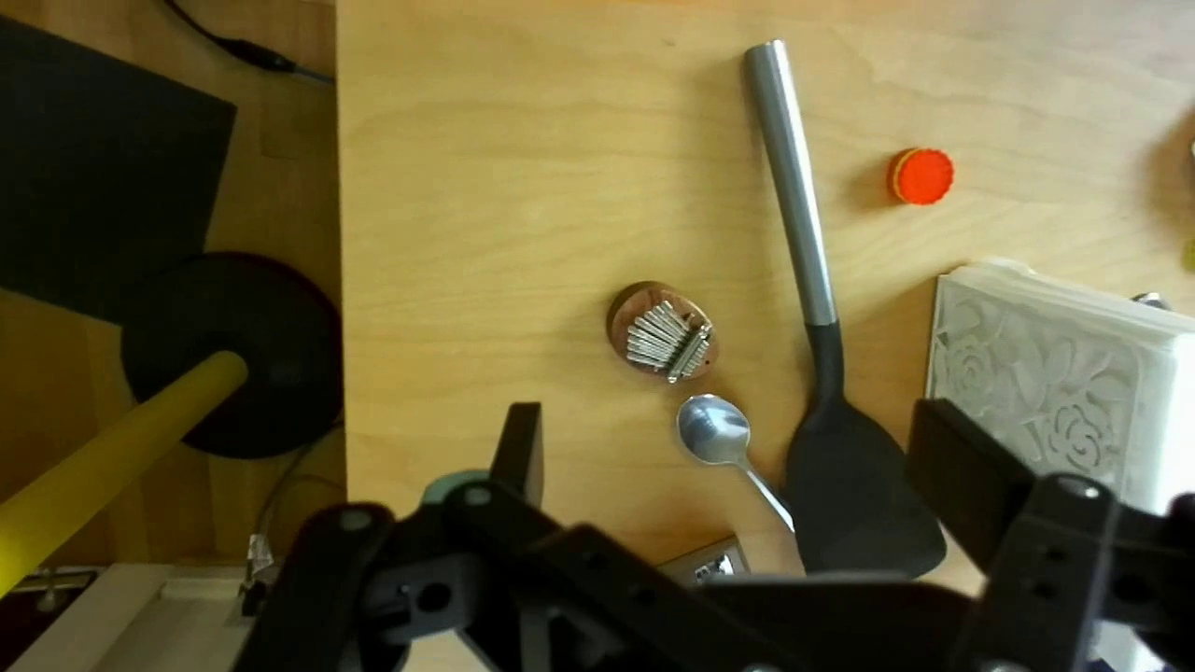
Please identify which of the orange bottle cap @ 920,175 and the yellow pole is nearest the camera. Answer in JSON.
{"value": "orange bottle cap"}
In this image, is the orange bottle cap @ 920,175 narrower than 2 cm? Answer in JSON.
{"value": false}
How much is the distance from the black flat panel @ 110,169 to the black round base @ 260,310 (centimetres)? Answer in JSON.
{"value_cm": 30.2}
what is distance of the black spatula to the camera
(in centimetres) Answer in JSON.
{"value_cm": 46.0}
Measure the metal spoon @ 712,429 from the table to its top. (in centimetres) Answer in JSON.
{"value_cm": 2.1}
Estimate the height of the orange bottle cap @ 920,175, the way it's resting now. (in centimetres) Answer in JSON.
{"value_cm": 1.8}
